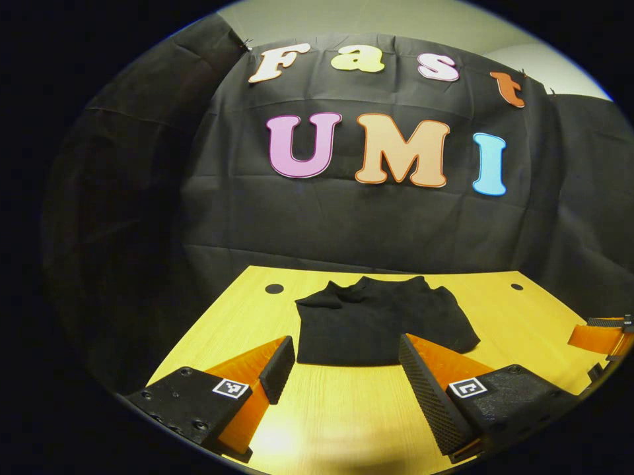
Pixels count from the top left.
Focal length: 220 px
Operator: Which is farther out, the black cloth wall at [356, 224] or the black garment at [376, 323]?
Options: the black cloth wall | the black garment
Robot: the black cloth wall
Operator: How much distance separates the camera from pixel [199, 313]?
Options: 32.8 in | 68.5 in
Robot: 32.8 in
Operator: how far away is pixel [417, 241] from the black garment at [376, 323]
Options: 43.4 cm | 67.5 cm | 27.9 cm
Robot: 43.4 cm
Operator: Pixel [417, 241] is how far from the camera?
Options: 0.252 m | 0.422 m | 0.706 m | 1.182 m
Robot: 0.706 m
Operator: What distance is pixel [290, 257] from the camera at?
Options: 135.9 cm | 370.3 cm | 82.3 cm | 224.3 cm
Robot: 82.3 cm
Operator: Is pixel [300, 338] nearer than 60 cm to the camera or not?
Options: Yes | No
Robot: Yes
